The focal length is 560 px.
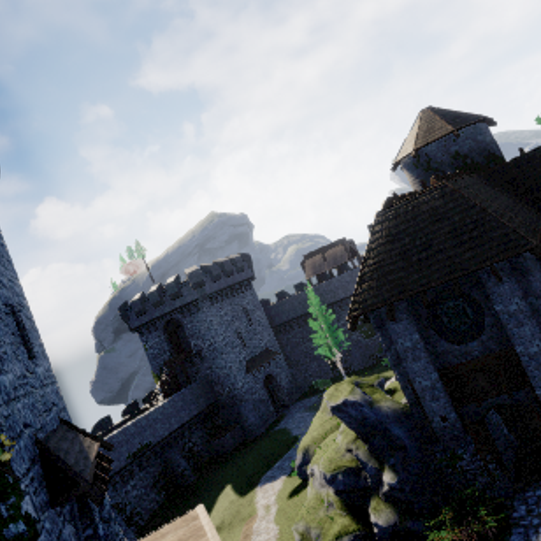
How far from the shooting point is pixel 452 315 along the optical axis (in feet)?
66.7

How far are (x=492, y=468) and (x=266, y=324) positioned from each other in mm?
46090

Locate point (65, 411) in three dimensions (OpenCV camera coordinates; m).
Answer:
(-6.35, 4.29, 18.44)

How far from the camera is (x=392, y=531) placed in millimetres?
19994

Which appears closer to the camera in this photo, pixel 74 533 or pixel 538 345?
pixel 74 533

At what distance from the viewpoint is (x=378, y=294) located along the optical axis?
819 inches

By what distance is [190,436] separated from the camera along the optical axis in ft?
180

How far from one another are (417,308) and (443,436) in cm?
458

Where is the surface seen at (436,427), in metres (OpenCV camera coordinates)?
(5.97, 5.48, 20.79)

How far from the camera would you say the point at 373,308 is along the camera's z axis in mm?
20695

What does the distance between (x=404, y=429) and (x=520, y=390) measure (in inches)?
173

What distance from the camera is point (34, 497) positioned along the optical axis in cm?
1062

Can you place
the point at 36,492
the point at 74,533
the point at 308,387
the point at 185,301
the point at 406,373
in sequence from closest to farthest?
the point at 36,492, the point at 74,533, the point at 406,373, the point at 185,301, the point at 308,387

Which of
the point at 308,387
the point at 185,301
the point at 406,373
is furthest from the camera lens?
the point at 308,387

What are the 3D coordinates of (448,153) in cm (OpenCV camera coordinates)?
(997, -658, 3043)

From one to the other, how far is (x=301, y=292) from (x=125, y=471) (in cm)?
2875

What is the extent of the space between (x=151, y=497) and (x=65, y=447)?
37858 millimetres

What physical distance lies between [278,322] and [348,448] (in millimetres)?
46898

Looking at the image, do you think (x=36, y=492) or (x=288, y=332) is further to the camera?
(x=288, y=332)

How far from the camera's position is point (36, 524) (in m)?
10.2

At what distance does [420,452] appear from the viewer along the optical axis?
21.0m

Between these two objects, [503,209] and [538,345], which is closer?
[538,345]

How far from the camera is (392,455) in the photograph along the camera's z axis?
2089 centimetres
